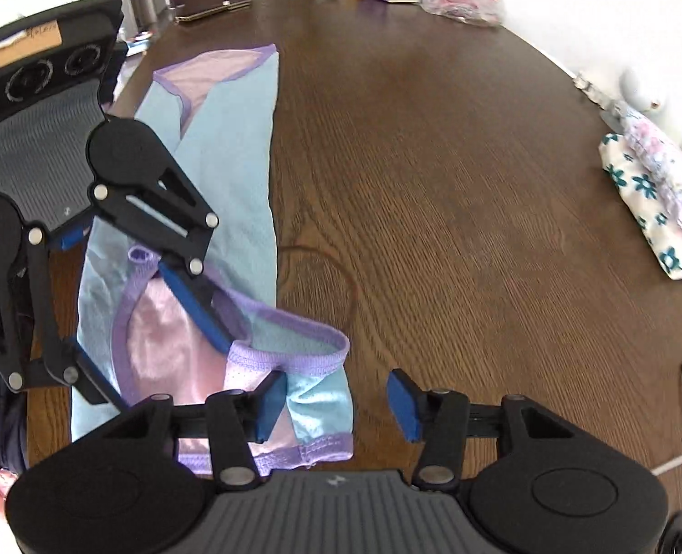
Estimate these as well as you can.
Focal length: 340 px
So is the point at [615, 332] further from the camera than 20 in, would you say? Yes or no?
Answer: no
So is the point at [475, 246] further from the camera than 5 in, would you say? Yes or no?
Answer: yes
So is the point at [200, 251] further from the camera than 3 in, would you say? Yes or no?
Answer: yes
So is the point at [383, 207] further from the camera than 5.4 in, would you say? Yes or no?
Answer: yes
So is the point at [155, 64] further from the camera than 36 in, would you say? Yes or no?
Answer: no
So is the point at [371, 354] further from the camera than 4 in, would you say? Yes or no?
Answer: yes
